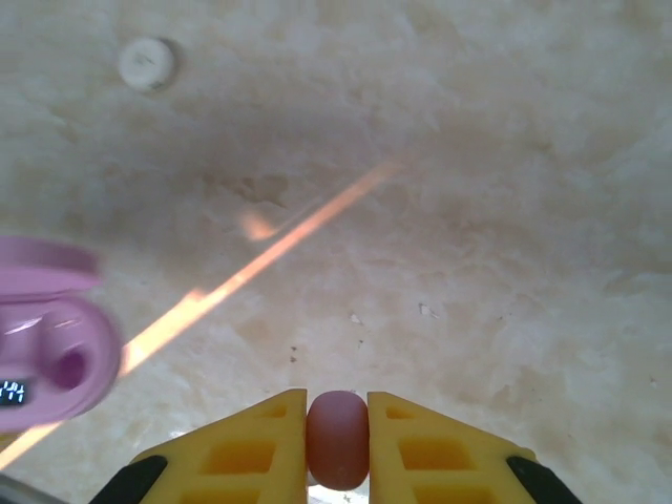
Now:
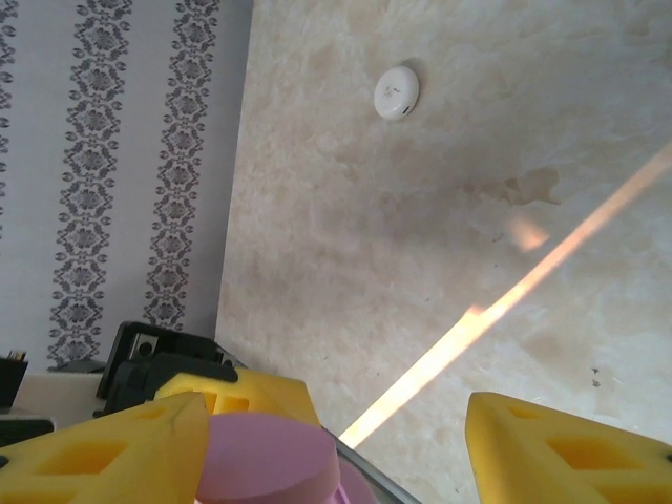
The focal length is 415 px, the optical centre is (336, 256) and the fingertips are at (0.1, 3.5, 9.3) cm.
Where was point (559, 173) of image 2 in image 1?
[288, 182]
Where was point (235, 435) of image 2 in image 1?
out of view
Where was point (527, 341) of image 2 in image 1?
[241, 325]
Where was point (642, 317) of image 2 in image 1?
[332, 304]
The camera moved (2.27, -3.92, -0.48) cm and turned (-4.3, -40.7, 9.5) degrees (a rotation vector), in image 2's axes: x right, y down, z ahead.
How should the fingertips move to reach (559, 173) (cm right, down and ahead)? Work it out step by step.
Same point in image 1: (288, 182)
Lens distortion: small
Without the rotation = (288, 182) rotated by (4.3, 40.7, -9.5) degrees = (598, 113)
Shift in y = 113 − 173 = -60 px
Pixels from centre = 113 − 256 = -143 px
Depth = (focal length × move down − pixels from centre × move ahead) ÷ shift = (415 × (-3.92) − (-143) × (-0.48)) ÷ (-60) = (-1626.8 − 68.64) ÷ (-60) = -1695.44 ÷ (-60) = 28.3 cm
Right of the camera ≈ 15.4 cm
Down from the camera ≈ -5.7 cm
Offset = (right, down, depth) − fingertips = (15.4, -5.7, 28.3) − (0.1, 3.5, 9.3) = (15.3, -9.2, 19.0) cm
If I closed now, would that point be between the fingertips? no
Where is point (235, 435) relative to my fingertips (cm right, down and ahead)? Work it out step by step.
Same point in image 1: out of view, so can't triangulate
Estimated depth ≈ 9.9 cm
Right of the camera = (x − centre x) × depth ÷ focal length = (235 − 336) × 9.9 ÷ 415 = -2.4 cm
Down from the camera = (y − centre y) × depth ÷ focal length = (435 − 256) × 9.9 ÷ 415 = 4.3 cm
Offset = (right, down, depth) − fingertips = (-2.4, 4.3, 9.9) − (0.1, 3.5, 9.3) = (-2.5, 0.8, 0.6) cm
If I closed now, would that point be between the fingertips? maybe
